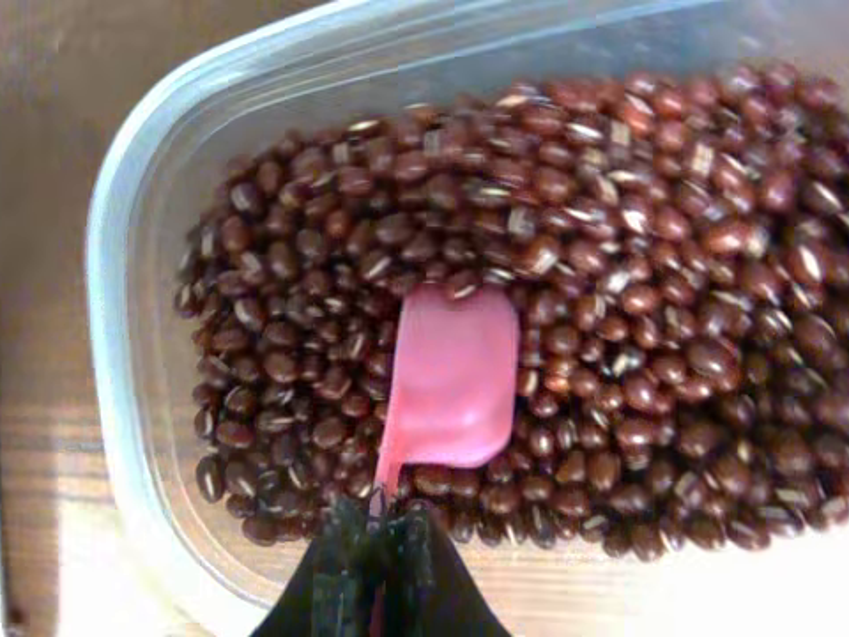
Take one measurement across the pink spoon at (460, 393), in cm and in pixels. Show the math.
True size ≈ 2.4 cm
Endpoints: (391, 383), (514, 402)
Size in the image = sqrt((514 - 391)^2 + (402 - 383)^2) = 124 px
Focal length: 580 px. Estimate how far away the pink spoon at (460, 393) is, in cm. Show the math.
Distance = focal length * true size / size in the image = 580 * 2.4 / 124 = 11.2 cm
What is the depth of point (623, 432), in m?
0.111
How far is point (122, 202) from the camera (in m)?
0.114
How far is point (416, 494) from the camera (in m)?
0.121
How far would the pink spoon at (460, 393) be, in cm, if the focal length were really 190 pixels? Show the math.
Distance = focal length * true size / size in the image = 190 * 2.4 / 124 = 3.7 cm
